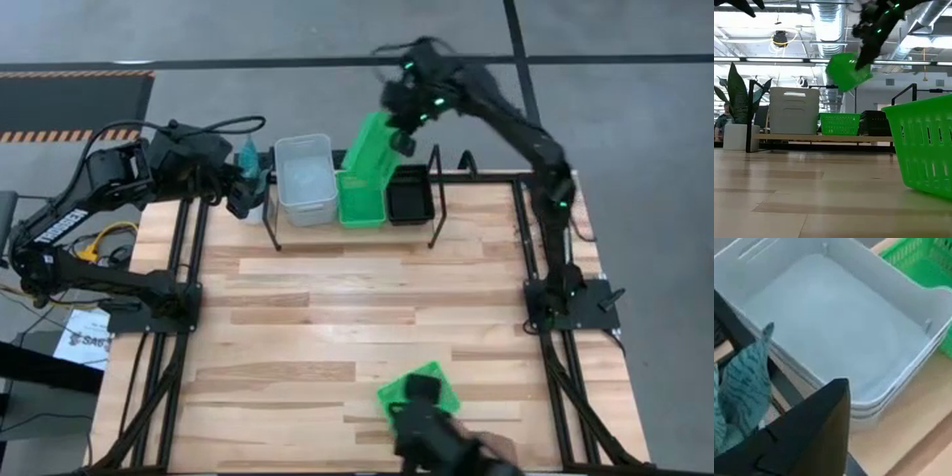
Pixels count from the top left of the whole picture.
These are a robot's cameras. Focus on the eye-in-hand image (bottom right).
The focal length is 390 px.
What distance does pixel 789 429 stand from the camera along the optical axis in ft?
0.250

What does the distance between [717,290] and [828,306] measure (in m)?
0.125

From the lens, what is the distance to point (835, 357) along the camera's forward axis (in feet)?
1.315

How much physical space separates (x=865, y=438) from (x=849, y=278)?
17.3cm

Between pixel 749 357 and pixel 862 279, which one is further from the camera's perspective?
pixel 862 279

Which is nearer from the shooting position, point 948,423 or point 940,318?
point 940,318

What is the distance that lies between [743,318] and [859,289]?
143mm

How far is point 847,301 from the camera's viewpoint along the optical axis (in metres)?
0.420

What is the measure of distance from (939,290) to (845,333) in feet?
0.359

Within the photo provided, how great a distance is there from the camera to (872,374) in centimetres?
39.4

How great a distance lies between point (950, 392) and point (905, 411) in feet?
0.184

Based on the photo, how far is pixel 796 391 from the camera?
298 millimetres

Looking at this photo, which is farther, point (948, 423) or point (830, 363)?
point (948, 423)

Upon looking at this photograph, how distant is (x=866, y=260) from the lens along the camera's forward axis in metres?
0.396

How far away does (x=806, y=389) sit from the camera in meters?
0.318

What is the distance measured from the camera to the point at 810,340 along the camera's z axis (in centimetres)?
40.8

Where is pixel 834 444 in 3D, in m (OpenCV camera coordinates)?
(0.001, 0.019, 0.088)

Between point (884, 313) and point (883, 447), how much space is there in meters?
0.141

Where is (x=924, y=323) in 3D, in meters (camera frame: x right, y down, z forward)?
(0.094, -0.034, 0.391)

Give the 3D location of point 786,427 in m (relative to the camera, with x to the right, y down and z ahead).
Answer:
(-0.009, 0.013, 0.078)

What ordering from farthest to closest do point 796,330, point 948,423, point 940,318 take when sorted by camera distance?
1. point 948,423
2. point 796,330
3. point 940,318

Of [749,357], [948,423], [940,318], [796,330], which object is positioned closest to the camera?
[749,357]

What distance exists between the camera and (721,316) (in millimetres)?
329
